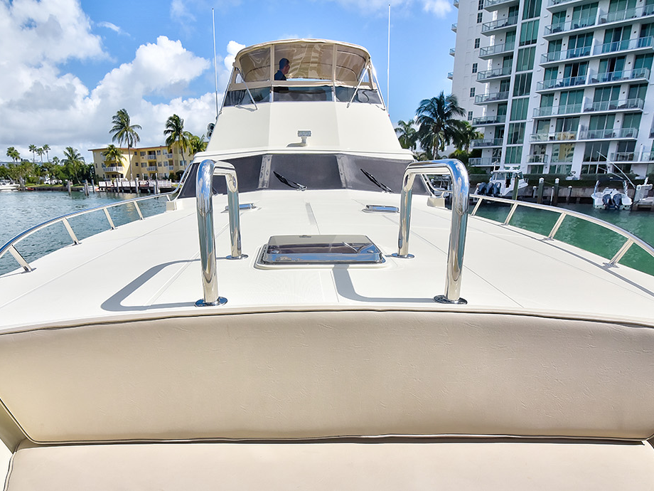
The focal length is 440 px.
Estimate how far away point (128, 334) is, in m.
1.615
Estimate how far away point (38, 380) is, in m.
1.643
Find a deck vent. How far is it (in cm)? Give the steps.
Location: (320, 250)
Edges: (262, 251), (382, 252)
Size in pixels = √((382 - 262)² + (252 - 251)²) = 120 px
Real size ≈ 58.0 cm
Depth = focal length · real size / size in pixels = 440 · 58.0 / 120 = 212.7 cm
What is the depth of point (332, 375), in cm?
169.4
